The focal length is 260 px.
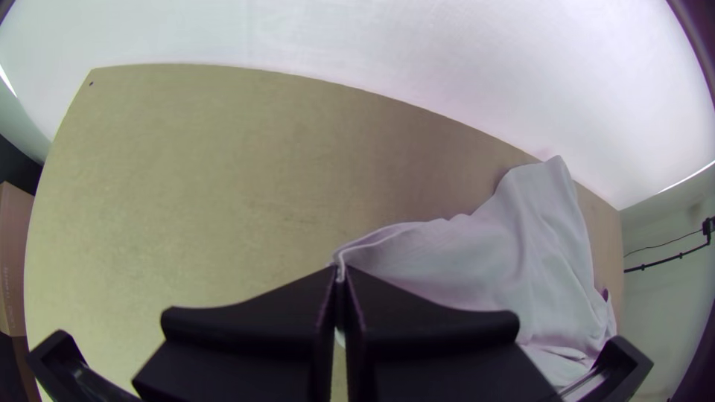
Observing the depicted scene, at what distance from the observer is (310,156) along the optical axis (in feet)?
0.702

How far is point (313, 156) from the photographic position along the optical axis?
0.215m

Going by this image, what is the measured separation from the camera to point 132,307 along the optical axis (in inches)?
5.62

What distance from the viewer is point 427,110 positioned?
264 millimetres

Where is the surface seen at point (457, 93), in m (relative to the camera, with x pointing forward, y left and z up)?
(0.261, -0.137, 0.131)

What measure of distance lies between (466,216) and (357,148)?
126mm

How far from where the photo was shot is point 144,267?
0.155 metres

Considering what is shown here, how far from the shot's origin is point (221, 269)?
0.567 ft

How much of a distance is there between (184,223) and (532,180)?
0.393 m

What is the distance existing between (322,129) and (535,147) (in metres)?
0.343

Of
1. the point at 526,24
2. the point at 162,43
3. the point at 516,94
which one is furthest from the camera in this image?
the point at 516,94

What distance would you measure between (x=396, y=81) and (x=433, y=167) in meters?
0.106

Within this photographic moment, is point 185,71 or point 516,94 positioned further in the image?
point 516,94

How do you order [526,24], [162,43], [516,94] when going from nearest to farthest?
[526,24] → [162,43] → [516,94]

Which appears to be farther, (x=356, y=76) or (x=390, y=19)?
(x=356, y=76)

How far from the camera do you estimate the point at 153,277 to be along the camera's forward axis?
15.6cm

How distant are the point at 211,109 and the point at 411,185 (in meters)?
0.198

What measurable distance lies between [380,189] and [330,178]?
0.148ft

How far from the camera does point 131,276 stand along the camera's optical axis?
0.491ft

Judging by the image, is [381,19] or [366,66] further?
[366,66]

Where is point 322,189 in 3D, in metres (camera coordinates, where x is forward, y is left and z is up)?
(0.209, 0.015, 0.012)

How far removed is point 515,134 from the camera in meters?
0.302

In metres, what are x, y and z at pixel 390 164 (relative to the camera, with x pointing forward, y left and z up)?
(0.231, -0.045, 0.036)
